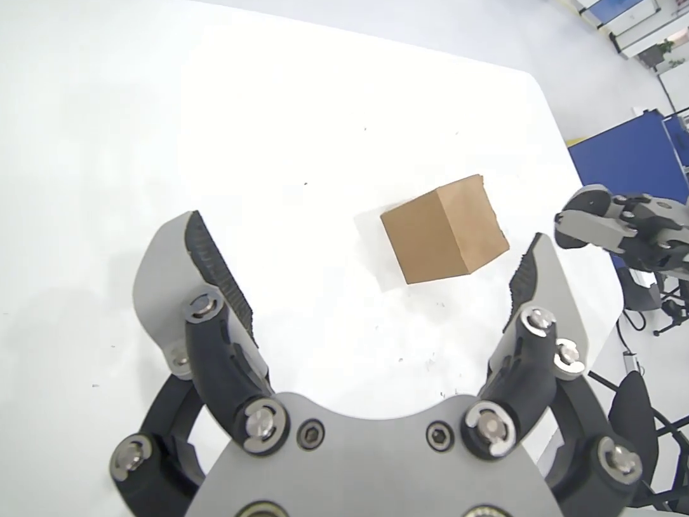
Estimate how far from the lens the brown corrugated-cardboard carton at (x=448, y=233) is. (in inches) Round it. 11 inches
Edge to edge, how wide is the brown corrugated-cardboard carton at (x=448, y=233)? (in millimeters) 107 millimeters
